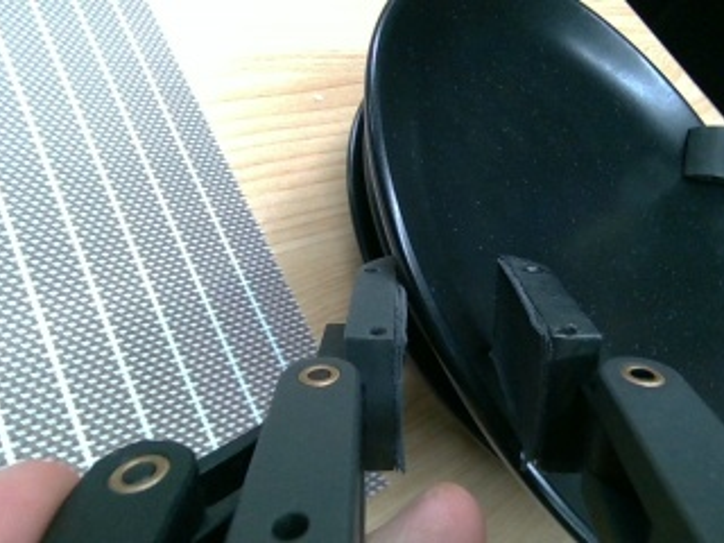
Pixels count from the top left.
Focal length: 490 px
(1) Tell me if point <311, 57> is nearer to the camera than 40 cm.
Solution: Yes
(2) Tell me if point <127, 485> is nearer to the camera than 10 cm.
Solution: Yes
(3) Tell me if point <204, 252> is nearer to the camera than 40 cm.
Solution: Yes
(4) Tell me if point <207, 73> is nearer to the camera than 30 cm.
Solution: Yes
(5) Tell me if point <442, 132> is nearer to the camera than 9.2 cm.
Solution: No
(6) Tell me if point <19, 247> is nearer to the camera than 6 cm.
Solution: No
